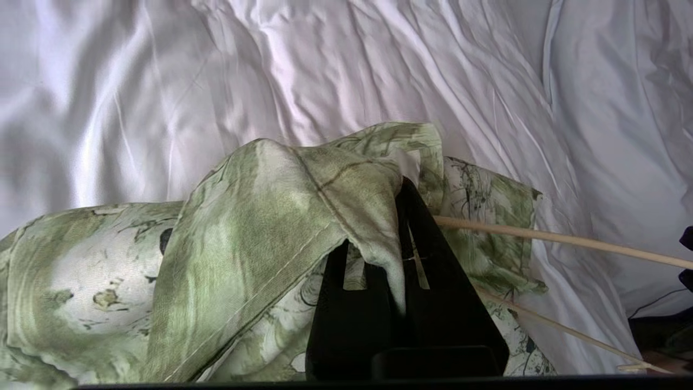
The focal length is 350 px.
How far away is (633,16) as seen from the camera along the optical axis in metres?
0.963

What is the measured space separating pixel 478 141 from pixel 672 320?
3.664ft

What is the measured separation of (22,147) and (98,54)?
8.9 cm

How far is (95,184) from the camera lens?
0.241m

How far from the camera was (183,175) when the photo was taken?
0.276 m

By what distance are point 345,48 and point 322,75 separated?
55 millimetres

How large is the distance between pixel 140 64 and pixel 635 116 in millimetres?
1195

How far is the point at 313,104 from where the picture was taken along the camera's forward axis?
0.366 metres

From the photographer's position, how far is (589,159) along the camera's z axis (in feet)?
3.422

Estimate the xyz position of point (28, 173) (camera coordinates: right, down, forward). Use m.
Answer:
(-0.211, -0.019, 0.229)

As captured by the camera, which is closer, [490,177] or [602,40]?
[490,177]

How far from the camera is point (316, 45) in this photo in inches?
15.27

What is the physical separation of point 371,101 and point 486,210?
20.6 cm

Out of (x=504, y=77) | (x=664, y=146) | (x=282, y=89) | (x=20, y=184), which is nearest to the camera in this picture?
(x=20, y=184)

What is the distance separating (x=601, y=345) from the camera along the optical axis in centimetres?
49.2

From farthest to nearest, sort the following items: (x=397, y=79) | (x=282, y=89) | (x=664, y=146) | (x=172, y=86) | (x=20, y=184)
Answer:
(x=664, y=146), (x=397, y=79), (x=282, y=89), (x=172, y=86), (x=20, y=184)

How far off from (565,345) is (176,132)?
0.536 metres

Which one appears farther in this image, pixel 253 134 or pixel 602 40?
pixel 602 40

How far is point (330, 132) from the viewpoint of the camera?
14.47 inches

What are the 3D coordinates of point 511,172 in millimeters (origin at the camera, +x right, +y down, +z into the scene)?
(240, -43, 510)

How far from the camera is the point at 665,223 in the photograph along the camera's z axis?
0.950 meters

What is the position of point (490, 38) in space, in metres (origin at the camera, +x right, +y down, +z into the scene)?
(0.240, -0.274, 0.581)
